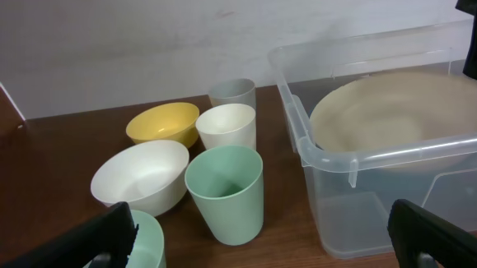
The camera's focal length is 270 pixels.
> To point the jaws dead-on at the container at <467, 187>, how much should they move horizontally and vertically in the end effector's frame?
15.4cm right and 6.1cm down
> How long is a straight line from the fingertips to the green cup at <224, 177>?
20.8cm
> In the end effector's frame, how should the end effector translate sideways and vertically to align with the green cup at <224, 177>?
4.4cm left and 11.4cm down
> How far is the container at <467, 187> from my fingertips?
18.8cm
